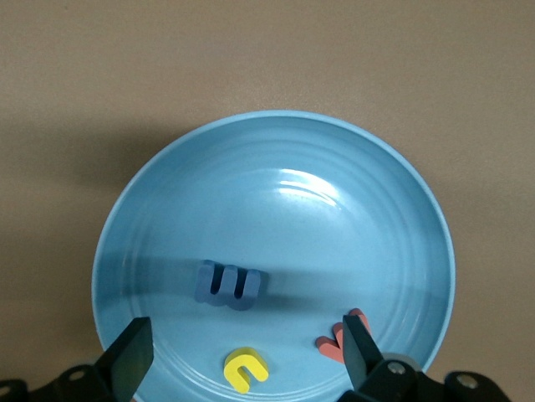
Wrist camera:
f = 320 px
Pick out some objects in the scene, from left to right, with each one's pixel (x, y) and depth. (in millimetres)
- yellow letter: [234, 372], 197 mm
- blue plate: [335, 221], 194 mm

